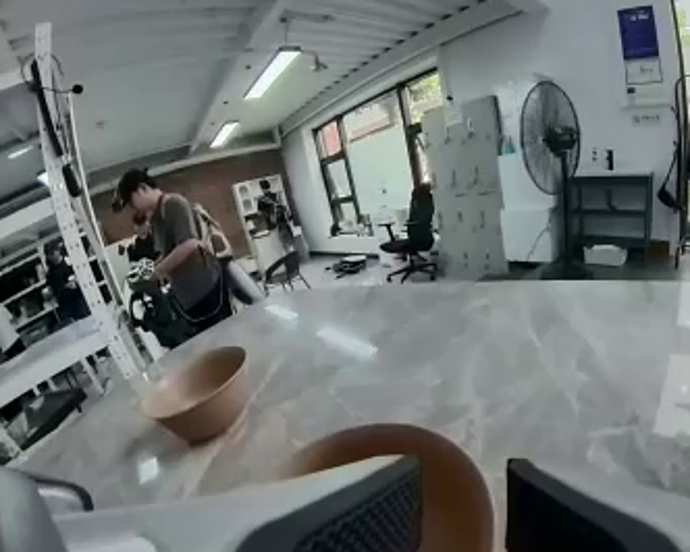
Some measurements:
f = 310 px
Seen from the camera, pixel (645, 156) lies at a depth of 173.8 cm.
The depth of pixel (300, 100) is 523.0 cm.
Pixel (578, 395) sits 17.8 cm from the camera.
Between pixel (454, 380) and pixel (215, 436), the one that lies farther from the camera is pixel (215, 436).
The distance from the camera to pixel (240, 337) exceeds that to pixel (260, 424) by 25.2 cm.
